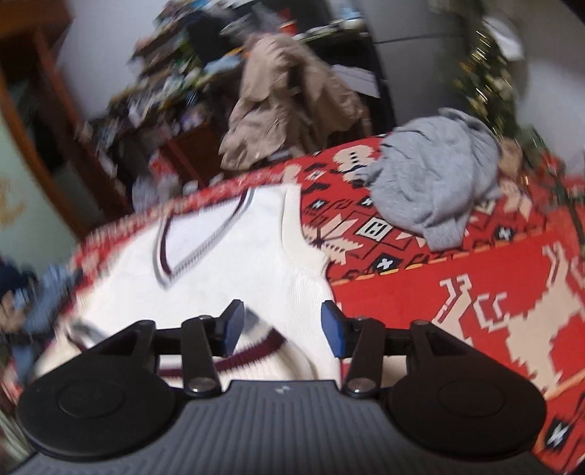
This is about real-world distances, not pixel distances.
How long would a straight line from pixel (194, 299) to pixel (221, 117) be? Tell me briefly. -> The distance of pixel (194, 299) from pixel (221, 117) is about 145.3 centimetres.
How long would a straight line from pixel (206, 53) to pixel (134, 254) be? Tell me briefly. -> The distance of pixel (206, 53) from pixel (134, 254) is about 144.3 centimetres.
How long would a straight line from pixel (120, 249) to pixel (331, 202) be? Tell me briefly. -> The distance of pixel (120, 249) from pixel (331, 202) is about 45.3 centimetres.
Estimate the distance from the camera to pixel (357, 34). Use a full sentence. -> From where the picture was taken, pixel (357, 34) is about 104.1 centimetres away.
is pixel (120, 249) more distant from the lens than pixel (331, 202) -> yes
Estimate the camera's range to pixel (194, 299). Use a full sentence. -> Relative to the camera, pixel (194, 299) sits at a depth of 29.2 centimetres.
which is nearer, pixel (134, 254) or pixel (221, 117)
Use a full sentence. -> Comparing pixel (134, 254) and pixel (221, 117), the smaller distance from the camera belongs to pixel (134, 254).
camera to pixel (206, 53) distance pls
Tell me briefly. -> Looking through the camera, pixel (206, 53) is about 130.4 centimetres away.
